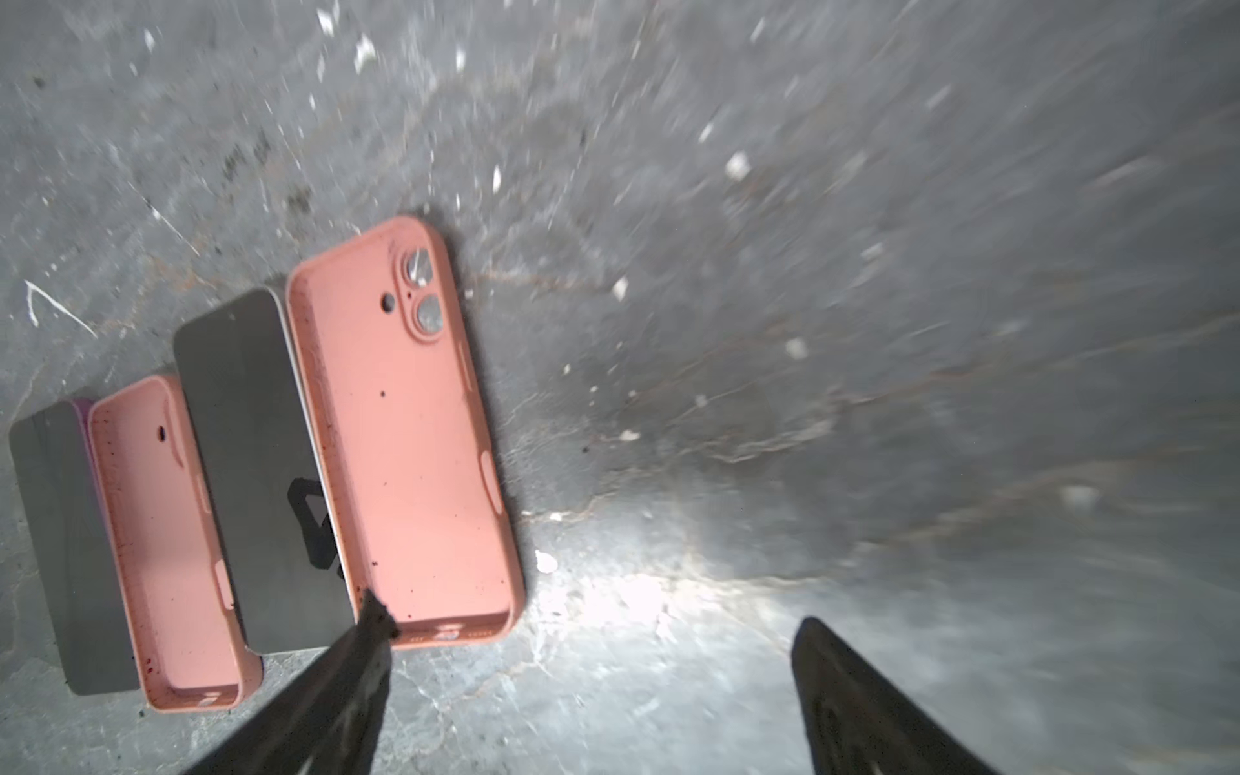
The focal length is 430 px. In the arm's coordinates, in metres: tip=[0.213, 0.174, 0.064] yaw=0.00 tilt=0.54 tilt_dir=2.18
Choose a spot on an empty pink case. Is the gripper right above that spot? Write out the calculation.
Empty pink case: pixel (403, 435)
Where the gripper would land: (643, 537)
Gap right in the picture ≈ -0.097 m
Gap up in the picture ≈ 0.030 m
Picture right, in the arm's axes = (cos(yaw), sin(yaw)) = (cos(0.00), sin(0.00)) = (1.000, 0.000)
Picture up, in the arm's axes = (-sin(yaw), cos(yaw)) = (0.000, 1.000)
Move = gap right · picture right + gap up · picture up = -0.097 · (1.000, 0.000) + 0.030 · (0.000, 1.000) = (-0.097, 0.030) m
Goal = tip + move = (0.213, 0.174) + (-0.097, 0.030) = (0.116, 0.204) m
Length of the move = √((-0.097)² + 0.030²) = 0.102 m
Lined up (within 0.02 m)? 0.102 ≥ 0.02, so no
